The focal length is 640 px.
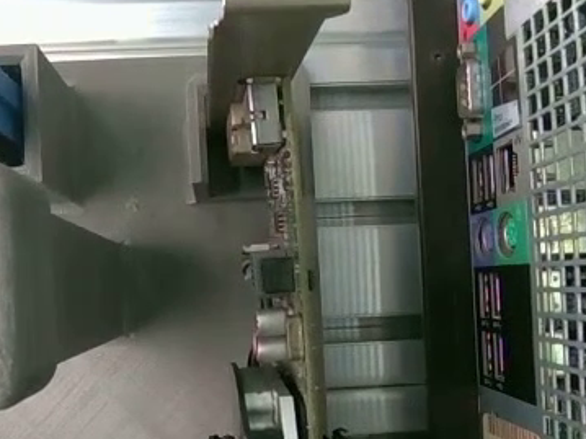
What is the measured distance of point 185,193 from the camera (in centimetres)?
21.0

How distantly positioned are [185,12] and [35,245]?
6.46 inches

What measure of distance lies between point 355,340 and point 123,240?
84mm

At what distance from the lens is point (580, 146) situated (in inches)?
5.81

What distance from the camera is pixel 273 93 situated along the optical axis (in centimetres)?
13.5

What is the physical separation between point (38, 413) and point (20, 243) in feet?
0.485

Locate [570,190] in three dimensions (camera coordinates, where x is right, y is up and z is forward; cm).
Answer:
(6.3, 0.6, 15.2)

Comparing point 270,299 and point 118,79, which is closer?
point 270,299

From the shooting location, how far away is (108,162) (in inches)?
8.23

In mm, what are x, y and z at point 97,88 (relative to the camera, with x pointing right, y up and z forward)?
(-65, 43, 212)

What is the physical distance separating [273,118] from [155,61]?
3.70 inches

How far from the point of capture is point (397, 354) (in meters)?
0.217

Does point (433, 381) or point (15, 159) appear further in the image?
point (433, 381)

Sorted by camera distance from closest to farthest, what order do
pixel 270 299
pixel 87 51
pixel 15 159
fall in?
pixel 270 299 → pixel 15 159 → pixel 87 51

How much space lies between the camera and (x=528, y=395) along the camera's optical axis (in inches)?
6.77

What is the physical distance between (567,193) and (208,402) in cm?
12.2

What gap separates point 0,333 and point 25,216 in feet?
0.048

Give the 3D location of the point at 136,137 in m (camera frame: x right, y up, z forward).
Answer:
(-0.052, 0.027, 0.211)

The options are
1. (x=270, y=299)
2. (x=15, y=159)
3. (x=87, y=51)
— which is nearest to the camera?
(x=270, y=299)

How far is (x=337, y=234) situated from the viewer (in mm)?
220

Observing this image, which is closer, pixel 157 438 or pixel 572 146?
pixel 572 146

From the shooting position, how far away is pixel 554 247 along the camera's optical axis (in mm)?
160

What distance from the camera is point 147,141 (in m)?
0.211
